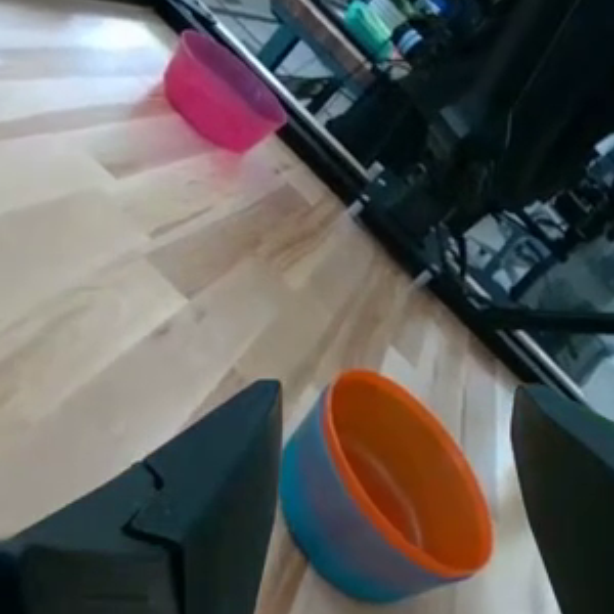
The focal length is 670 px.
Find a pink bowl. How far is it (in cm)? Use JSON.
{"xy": [224, 99], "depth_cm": 57.3}
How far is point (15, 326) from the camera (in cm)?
29.4
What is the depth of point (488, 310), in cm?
77.2
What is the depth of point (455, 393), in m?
0.601
